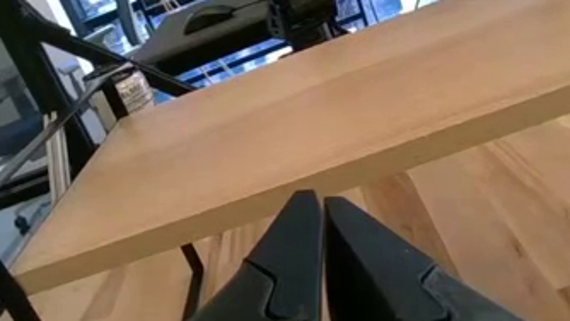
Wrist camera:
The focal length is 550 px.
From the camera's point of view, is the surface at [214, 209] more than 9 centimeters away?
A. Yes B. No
A

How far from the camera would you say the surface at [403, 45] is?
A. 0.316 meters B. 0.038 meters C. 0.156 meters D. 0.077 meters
A

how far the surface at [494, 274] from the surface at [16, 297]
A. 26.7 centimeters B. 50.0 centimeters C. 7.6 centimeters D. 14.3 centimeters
A

